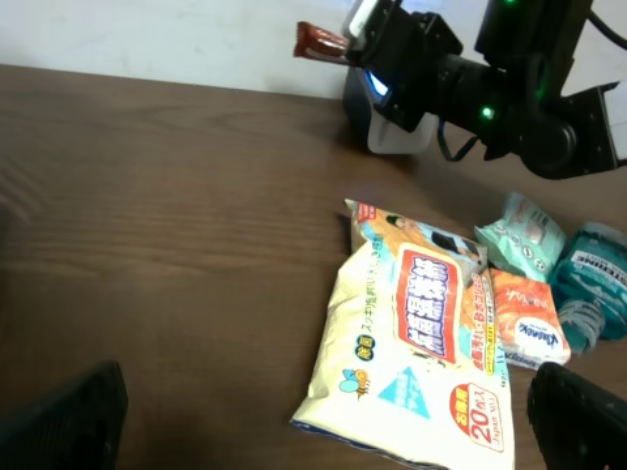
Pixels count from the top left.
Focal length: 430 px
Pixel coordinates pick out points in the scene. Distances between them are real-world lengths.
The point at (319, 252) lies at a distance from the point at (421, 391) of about 151 mm.
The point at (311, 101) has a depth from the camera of 591 mm.
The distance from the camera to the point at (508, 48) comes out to 328 mm.
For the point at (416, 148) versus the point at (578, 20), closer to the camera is the point at (578, 20).
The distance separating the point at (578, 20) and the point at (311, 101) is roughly 346 mm.
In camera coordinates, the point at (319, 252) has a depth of 356 mm.
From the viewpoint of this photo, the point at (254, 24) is 527 mm away.
